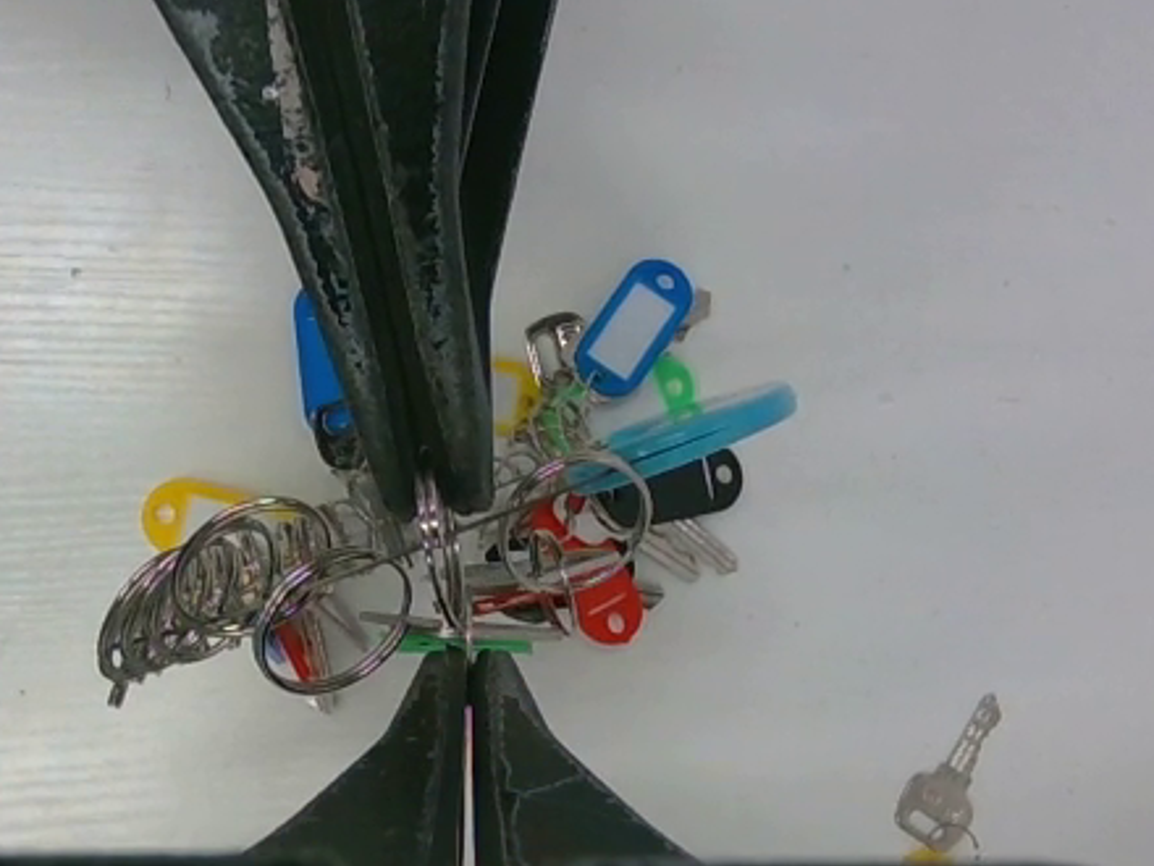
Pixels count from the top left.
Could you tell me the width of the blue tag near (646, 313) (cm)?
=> Around 2 centimetres.
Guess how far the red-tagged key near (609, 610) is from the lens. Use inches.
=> Around 12 inches.
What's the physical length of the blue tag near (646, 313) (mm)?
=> Around 45 millimetres.
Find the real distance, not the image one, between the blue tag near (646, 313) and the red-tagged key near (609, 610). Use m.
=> Around 0.09 metres.
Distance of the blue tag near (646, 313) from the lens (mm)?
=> Around 306 millimetres.
